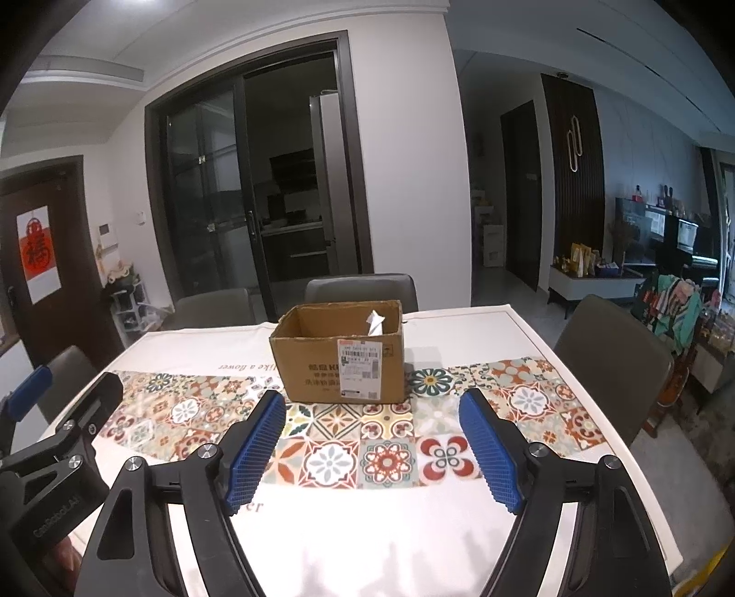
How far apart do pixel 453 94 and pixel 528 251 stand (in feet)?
7.11

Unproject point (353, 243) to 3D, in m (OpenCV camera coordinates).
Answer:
(-0.114, -0.448, 1.694)

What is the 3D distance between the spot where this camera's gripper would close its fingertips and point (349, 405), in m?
0.41

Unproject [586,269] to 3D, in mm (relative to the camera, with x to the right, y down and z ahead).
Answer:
(1878, -408, 1934)

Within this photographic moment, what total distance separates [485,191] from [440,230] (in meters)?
2.50

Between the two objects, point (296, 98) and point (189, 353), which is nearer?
point (189, 353)

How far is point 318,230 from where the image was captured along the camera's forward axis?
3.39 m

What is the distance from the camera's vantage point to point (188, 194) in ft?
5.14

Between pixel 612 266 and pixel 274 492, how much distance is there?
2.92m

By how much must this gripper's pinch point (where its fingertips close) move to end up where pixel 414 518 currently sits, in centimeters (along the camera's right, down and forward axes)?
(5.5, 22.6, 16.8)

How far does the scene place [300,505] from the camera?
0.33 metres

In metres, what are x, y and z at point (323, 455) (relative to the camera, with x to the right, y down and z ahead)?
(-0.077, 0.224, 0.412)

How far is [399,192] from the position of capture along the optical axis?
4.755 ft

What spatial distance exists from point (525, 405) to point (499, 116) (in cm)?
379.7

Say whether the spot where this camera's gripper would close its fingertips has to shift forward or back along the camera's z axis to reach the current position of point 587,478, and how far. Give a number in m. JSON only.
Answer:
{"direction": "back", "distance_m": 0.072}

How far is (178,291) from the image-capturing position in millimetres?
1818

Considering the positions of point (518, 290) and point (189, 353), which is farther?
point (518, 290)

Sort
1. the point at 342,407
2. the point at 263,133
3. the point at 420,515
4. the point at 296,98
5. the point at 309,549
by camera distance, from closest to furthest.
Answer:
the point at 309,549 < the point at 420,515 < the point at 342,407 < the point at 296,98 < the point at 263,133

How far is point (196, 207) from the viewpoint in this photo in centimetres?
160.8

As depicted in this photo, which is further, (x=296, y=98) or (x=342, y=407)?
(x=296, y=98)

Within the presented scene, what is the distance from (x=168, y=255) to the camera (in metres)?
1.69

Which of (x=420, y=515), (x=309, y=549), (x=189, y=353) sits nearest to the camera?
(x=309, y=549)

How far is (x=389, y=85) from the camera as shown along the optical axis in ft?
3.86

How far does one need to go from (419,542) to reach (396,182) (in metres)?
1.54

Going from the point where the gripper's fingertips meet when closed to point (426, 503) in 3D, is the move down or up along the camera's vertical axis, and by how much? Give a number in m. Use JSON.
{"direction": "down", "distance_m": 0.216}

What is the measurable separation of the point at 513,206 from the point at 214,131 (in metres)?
3.27

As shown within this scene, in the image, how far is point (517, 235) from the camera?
9.956 feet
